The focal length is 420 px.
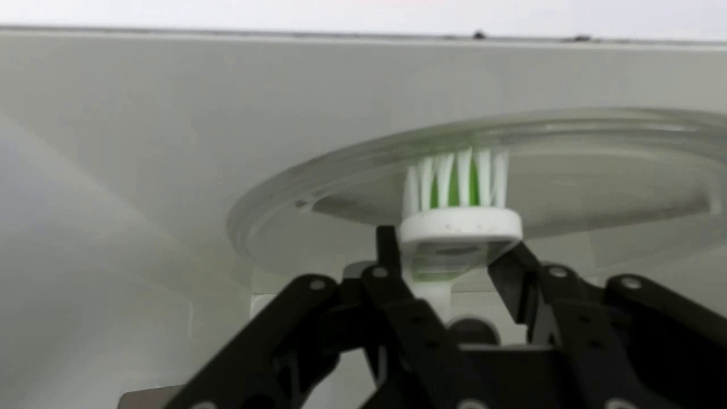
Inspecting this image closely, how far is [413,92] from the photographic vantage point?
10.6 centimetres

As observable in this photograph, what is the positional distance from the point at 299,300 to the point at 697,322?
0.322 ft

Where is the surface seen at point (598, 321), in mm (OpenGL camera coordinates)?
(53, -26, -95)

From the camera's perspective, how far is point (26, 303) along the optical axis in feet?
0.409

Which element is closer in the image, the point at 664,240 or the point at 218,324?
the point at 664,240

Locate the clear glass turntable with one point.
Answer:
(272, 183)

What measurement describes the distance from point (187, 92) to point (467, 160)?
85 mm

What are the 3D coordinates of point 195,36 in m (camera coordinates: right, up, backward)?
(-0.036, 0.036, -0.089)

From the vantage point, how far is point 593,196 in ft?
0.598

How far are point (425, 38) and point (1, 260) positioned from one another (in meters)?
0.127

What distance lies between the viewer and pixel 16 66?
95 mm

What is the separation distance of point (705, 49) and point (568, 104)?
0.029 metres

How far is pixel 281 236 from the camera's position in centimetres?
21.2

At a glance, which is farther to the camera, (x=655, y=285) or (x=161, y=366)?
(x=161, y=366)

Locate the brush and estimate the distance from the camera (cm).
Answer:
(462, 223), 13.5 cm

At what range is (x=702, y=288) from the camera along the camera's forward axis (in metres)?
0.306

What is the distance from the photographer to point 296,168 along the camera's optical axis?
0.144 metres

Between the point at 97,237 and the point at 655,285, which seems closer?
the point at 655,285

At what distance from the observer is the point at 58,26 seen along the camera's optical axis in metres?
0.086
